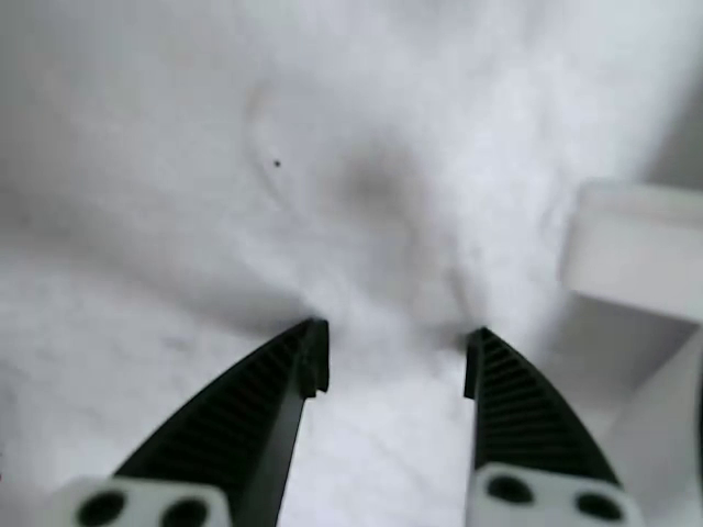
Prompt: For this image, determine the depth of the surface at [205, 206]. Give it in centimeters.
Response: It's 10.3 cm away.

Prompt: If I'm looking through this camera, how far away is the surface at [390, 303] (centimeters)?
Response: Somewhere near 11.9 cm.

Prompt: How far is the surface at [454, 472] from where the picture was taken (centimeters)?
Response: Somewhere near 16.3 cm.

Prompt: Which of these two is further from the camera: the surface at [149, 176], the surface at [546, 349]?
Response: Farther: the surface at [546, 349]

